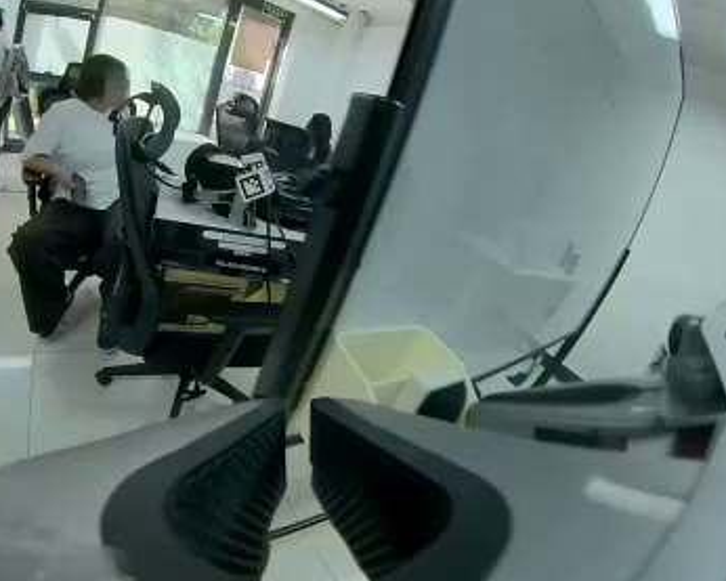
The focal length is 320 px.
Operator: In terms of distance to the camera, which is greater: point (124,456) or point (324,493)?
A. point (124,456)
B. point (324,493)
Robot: B. point (324,493)
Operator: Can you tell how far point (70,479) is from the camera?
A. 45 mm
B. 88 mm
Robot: A. 45 mm
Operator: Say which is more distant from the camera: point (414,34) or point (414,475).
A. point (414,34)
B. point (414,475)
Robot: A. point (414,34)
